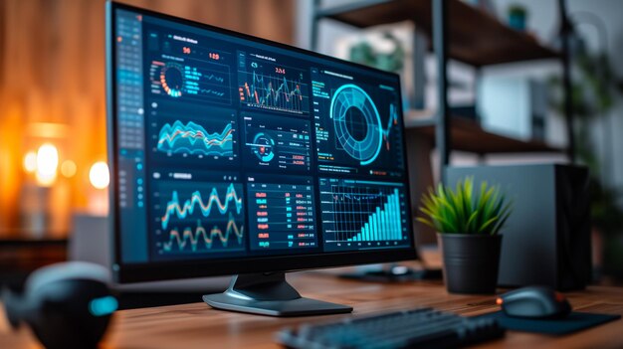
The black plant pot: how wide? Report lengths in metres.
about 0.12 m
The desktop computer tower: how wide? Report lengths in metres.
about 0.19 m
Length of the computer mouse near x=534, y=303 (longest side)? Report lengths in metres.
about 0.12 m
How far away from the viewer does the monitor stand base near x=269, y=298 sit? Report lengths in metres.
about 1.58 m
